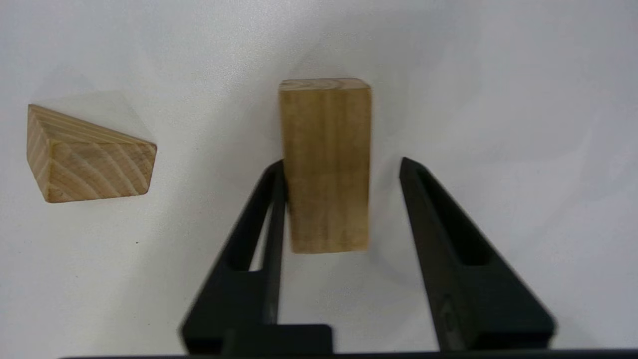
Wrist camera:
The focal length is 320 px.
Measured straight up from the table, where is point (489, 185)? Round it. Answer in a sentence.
It's 0 cm up.
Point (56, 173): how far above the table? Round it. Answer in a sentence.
It's 2 cm up.
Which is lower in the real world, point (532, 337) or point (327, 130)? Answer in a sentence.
Point (327, 130) is lower.
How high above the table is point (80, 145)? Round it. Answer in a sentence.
Its height is 2 cm.
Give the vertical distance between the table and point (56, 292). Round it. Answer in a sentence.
Its height is 0 cm.
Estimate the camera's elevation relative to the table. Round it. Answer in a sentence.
The camera is at 13 cm.
